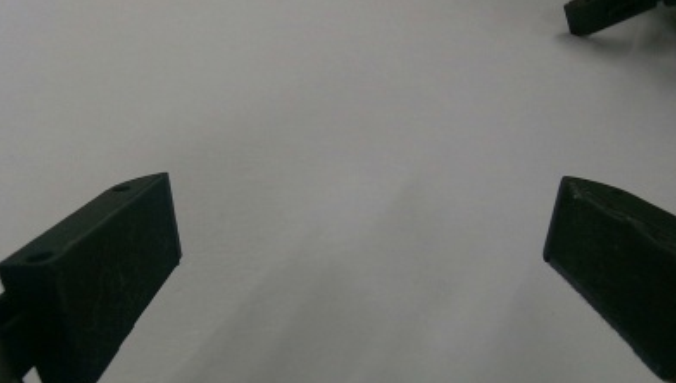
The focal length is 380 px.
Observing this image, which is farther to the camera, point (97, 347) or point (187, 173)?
point (187, 173)

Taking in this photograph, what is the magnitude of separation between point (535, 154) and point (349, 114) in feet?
0.305

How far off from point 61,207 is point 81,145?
0.032 metres

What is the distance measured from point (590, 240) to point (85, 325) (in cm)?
9.6

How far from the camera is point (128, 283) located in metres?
0.073

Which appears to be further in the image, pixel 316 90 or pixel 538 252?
pixel 316 90

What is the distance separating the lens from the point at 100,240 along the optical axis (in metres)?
0.066

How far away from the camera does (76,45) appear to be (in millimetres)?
202

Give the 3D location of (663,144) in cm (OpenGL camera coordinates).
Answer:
(16.7, 2.4, -19.1)

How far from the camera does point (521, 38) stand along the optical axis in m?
0.226

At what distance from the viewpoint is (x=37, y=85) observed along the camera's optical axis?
186 mm

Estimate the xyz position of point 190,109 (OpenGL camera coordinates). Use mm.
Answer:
(-72, 40, -184)

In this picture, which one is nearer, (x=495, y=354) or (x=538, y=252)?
(x=495, y=354)

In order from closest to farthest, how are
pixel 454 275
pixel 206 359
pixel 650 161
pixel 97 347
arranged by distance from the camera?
pixel 97 347 → pixel 206 359 → pixel 454 275 → pixel 650 161

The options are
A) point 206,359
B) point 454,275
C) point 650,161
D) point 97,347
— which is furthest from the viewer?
point 650,161

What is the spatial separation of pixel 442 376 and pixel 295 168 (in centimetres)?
10.2

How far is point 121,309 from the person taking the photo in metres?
0.070

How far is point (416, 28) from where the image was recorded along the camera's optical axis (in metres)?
0.224

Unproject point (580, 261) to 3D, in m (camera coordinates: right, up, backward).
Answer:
(0.052, -0.015, -0.080)

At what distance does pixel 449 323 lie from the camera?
0.459ft

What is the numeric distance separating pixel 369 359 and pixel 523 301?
0.066 metres

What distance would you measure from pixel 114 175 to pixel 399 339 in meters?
0.137

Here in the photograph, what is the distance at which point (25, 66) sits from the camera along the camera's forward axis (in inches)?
7.57
